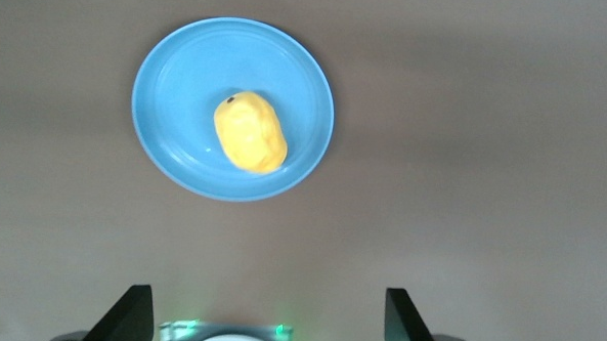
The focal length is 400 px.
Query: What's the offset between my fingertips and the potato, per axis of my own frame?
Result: 3.4 cm to the left; 5.3 cm up; 21.2 cm forward
